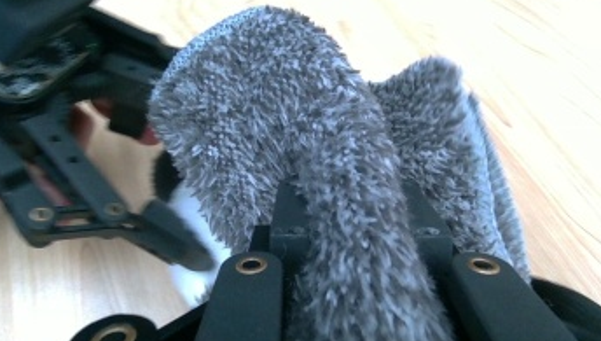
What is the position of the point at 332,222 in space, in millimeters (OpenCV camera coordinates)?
(7, 11, 79)

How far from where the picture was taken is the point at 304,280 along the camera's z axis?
2.99 inches

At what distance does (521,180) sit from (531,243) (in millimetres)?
41

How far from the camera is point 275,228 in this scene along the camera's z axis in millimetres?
82

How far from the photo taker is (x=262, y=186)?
0.11m

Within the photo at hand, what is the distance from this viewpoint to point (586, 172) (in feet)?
0.76

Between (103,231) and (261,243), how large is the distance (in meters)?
0.09

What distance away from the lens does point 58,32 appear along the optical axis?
0.14m

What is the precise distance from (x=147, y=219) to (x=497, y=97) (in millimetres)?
237

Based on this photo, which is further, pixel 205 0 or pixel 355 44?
pixel 205 0

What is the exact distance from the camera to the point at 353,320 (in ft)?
0.21

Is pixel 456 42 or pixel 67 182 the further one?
pixel 456 42

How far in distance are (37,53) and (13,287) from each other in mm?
154

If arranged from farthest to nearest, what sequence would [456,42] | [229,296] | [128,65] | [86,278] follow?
[456,42]
[86,278]
[128,65]
[229,296]

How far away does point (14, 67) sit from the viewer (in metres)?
0.15

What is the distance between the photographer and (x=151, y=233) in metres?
0.16

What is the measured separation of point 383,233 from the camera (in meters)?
0.07

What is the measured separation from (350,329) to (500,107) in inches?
9.58

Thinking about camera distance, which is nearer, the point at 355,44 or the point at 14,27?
the point at 14,27

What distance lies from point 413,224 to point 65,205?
13.5 centimetres

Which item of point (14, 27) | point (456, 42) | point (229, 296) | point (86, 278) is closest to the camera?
point (229, 296)

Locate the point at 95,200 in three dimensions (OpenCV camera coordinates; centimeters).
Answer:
(-7.9, 1.2, 14.8)

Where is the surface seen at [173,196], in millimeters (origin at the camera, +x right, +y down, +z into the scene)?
(-59, 12, 179)
